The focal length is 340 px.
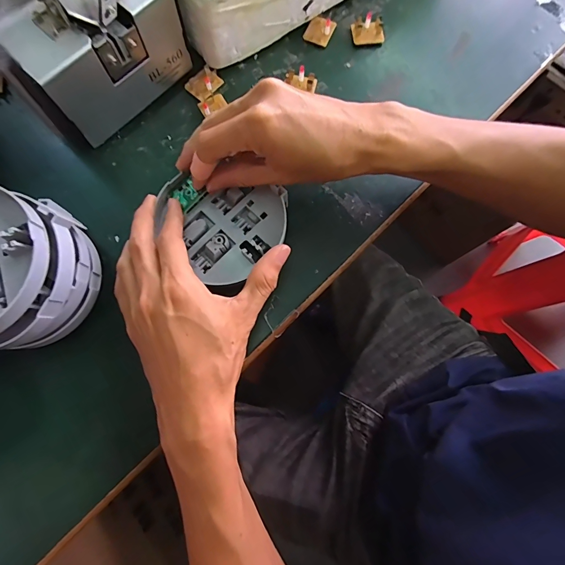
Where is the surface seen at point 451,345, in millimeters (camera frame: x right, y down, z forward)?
(227, 84, 462)

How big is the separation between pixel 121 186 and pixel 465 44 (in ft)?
1.172

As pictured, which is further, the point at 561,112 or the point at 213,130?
the point at 561,112

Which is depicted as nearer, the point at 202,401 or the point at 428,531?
the point at 202,401

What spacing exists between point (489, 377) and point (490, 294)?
1.783 ft

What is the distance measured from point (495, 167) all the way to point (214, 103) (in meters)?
0.240

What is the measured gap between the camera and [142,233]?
250mm

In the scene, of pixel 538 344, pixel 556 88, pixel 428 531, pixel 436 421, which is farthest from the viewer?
pixel 538 344

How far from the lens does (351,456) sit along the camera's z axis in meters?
0.424

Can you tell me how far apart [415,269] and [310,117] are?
3.419 ft

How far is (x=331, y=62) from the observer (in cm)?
33.5

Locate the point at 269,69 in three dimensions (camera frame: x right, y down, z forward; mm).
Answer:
(-13, -206, 333)

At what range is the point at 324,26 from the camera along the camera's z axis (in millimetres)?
335

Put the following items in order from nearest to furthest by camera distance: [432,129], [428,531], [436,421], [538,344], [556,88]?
[432,129] < [428,531] < [436,421] < [556,88] < [538,344]

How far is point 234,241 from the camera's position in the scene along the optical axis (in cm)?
27.6

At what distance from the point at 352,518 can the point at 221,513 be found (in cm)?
26.2

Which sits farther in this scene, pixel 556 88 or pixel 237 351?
pixel 556 88

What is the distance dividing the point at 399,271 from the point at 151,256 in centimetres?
38.7

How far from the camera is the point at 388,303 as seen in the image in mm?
496

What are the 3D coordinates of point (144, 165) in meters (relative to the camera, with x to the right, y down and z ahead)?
(-0.124, -0.105, 0.309)

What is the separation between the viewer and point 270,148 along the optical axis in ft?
0.740

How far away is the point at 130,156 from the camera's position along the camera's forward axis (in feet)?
1.020

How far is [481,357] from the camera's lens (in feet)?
1.469
